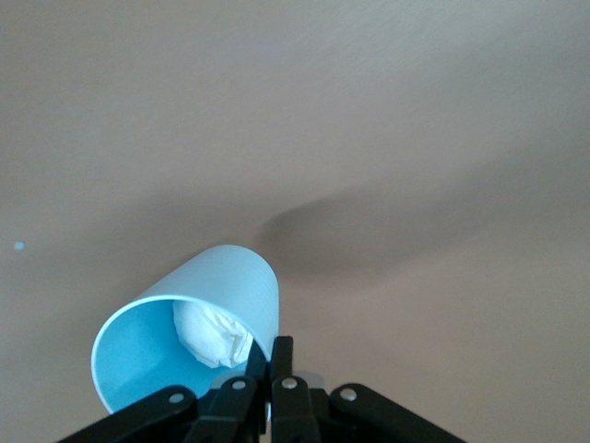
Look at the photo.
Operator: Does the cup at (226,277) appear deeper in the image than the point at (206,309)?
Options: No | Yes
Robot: No
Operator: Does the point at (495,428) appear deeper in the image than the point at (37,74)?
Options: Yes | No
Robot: Yes
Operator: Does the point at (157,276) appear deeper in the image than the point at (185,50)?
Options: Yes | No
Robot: Yes
